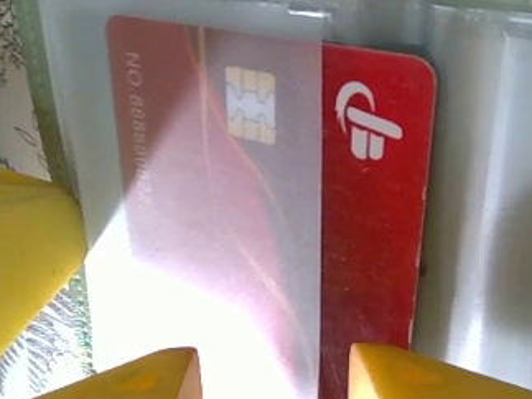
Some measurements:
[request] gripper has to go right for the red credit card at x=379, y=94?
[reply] yes
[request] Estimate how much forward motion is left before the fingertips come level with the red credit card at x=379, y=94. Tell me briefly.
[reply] The red credit card at x=379, y=94: 1.0 cm.
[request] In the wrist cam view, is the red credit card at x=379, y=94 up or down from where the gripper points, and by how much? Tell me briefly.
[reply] About 4.0 cm up.
